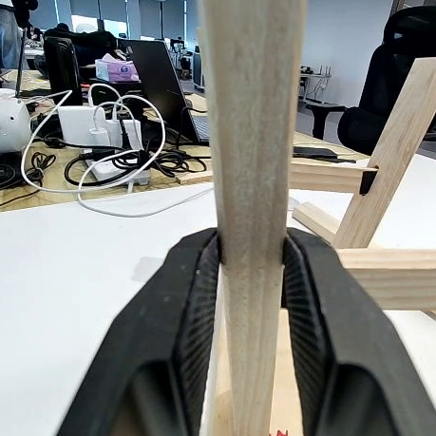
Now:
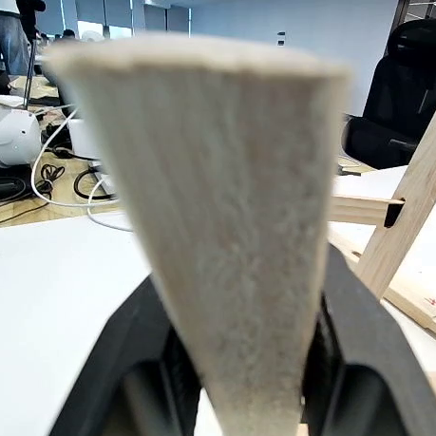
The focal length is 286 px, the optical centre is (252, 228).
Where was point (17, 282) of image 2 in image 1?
[5, 265]
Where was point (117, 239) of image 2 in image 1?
[108, 225]
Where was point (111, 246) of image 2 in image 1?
[101, 230]
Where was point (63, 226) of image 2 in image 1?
[52, 212]
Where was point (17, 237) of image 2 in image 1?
[6, 223]
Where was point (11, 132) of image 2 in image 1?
[0, 118]
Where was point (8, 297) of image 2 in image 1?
out of view
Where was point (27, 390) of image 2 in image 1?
[12, 367]
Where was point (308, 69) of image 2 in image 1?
out of view
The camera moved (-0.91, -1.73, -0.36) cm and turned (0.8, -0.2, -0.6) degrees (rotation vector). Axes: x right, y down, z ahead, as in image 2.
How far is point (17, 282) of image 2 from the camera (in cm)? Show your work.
Same point in image 1: (5, 265)
Lens distortion: small
Without the rotation = (5, 265) rotated by (-0.8, 0.2, 0.6) degrees = (6, 266)
Shift in y = 266 − 282 = -16 px
Pixels from centre = 266 − 228 = 38 px
Depth = (focal length × move down − pixels from centre × move ahead) / shift = (286 × (-1.73) − 38 × (-0.36)) / (-16) = (-494.78 − (-13.68)) / (-16) = -481.1 / (-16) = 30.1 cm
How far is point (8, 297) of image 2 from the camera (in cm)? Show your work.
Same point in image 1: out of view, so can't triangulate
Depth by eye ≈ 28.4 cm
